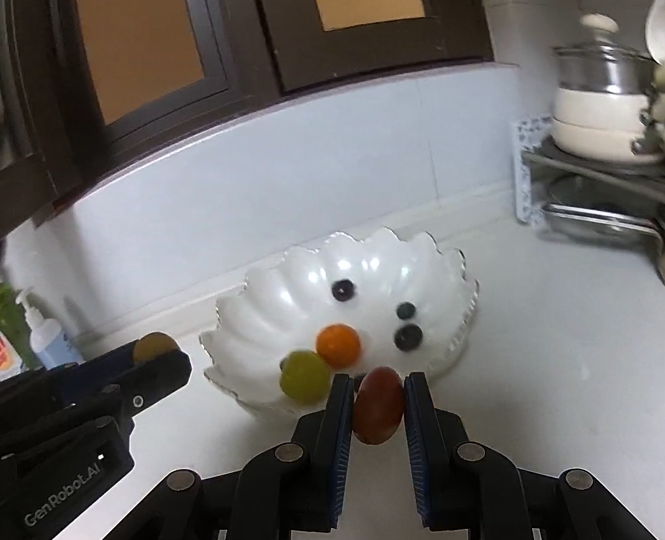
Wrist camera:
Tell me which of the green fruit located at (304, 377) and the surface at (343, 78) sits nearer to the lens.
The green fruit located at (304, 377)
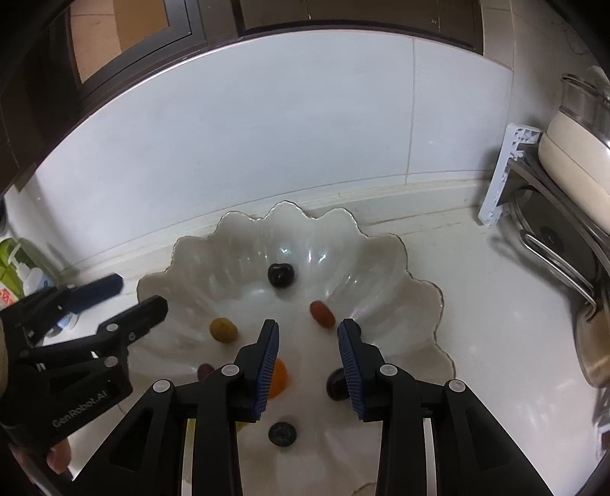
Tell me which of the orange fruit located at (279, 377) and the bowl located at (381, 252) sits nearer to the lens.
The orange fruit
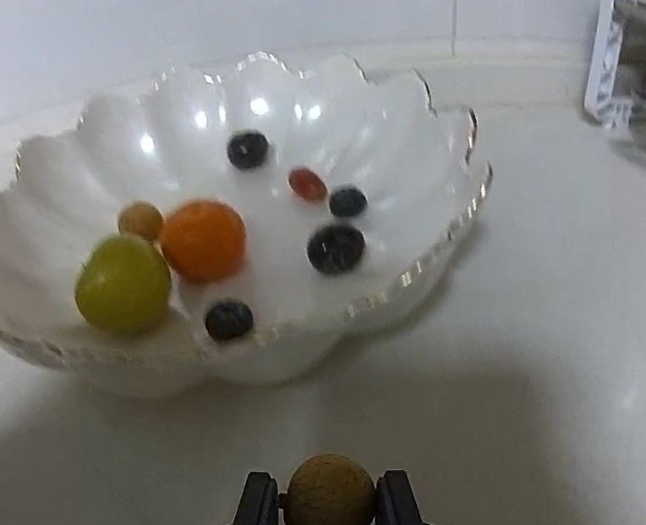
Tell me which of the white counter located at (572, 442) and the red grape located at (306, 181) sits nearer to the lens.
The white counter
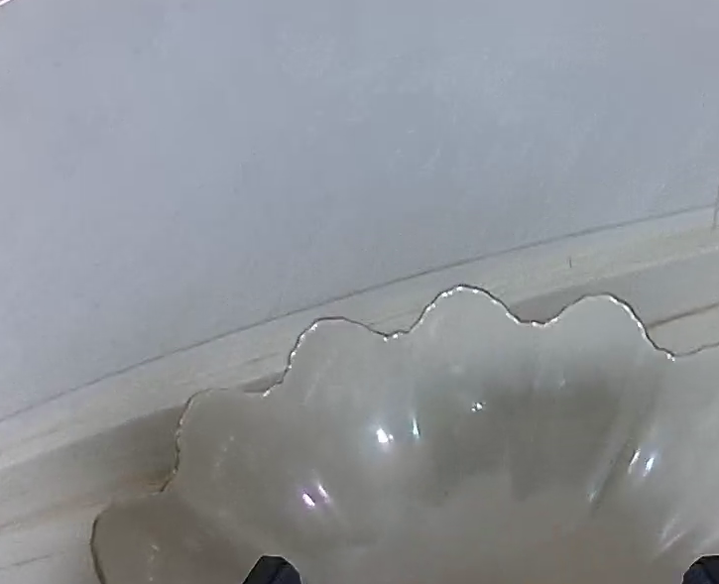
Tell me which of the surface at (468, 380) and the surface at (640, 558) sits nearer to the lens.
The surface at (640, 558)
